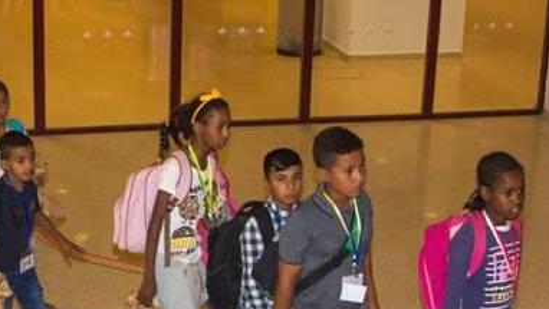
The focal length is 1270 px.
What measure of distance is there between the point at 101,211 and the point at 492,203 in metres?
4.62

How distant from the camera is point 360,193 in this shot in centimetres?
505

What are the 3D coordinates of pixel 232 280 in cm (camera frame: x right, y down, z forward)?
(-18, 54, 540)

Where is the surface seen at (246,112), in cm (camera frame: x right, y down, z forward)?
(-26, -38, 1159)

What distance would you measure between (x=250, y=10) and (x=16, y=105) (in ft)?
8.30

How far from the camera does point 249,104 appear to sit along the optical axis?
1171 centimetres

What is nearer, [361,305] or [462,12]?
[361,305]

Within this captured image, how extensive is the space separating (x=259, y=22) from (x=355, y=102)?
125 cm

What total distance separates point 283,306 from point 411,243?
3851 millimetres

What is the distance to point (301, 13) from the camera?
484 inches

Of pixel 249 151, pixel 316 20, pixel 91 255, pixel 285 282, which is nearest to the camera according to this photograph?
pixel 285 282

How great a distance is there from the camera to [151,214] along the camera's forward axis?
5.51 meters

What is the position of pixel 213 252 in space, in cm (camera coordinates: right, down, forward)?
(-26, 42, 549)

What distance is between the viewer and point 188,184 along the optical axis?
5514mm

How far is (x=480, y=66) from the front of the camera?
1259cm

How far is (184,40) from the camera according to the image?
11822mm

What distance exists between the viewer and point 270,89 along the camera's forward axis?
11970mm

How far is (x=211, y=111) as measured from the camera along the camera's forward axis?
541cm

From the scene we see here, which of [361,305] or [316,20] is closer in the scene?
[361,305]

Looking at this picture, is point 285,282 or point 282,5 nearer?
point 285,282

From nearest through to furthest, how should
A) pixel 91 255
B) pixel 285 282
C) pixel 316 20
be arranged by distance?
pixel 285 282 < pixel 91 255 < pixel 316 20

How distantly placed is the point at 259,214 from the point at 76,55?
620 centimetres

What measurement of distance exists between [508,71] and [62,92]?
4293mm
